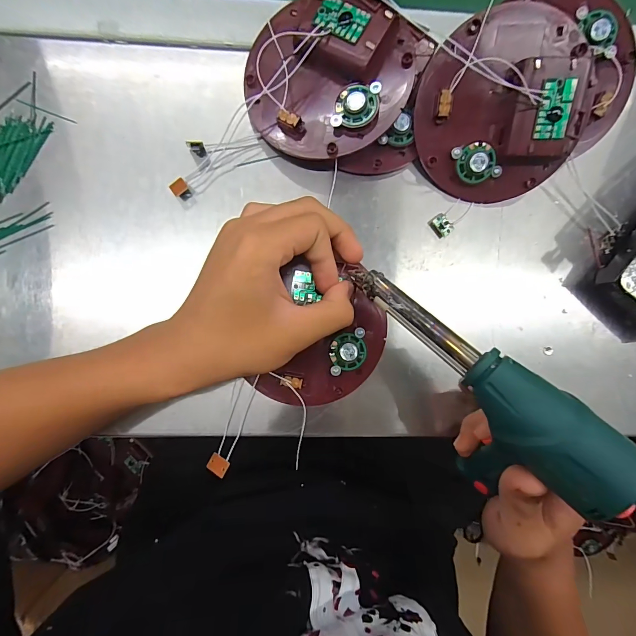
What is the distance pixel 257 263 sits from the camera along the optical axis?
0.186m

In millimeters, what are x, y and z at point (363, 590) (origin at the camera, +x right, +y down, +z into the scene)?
(36, 214, 270)

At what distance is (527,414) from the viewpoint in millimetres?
172

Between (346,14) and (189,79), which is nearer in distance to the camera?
(346,14)

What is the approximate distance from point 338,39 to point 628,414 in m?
0.371

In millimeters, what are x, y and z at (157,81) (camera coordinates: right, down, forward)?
(-122, -180, 261)

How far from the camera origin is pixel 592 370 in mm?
287

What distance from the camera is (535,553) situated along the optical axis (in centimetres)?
20.7

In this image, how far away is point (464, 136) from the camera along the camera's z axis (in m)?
0.258

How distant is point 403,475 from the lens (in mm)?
363

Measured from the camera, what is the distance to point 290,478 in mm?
356

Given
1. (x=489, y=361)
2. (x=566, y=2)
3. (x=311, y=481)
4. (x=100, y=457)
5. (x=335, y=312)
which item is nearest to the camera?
(x=489, y=361)

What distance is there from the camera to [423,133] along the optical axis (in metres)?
0.259

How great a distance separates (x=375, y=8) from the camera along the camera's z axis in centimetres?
22.7

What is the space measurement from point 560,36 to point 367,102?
0.137 m

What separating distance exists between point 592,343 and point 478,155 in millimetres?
180

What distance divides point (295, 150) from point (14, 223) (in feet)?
0.711

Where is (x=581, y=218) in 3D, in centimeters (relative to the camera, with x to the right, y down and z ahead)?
(21.9, -8.3, 29.0)

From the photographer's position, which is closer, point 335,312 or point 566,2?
point 335,312

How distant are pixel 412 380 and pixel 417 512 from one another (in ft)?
0.438

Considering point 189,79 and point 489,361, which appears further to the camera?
point 189,79

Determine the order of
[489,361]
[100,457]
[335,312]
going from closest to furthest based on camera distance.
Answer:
[489,361] → [335,312] → [100,457]

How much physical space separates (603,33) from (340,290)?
0.257 meters
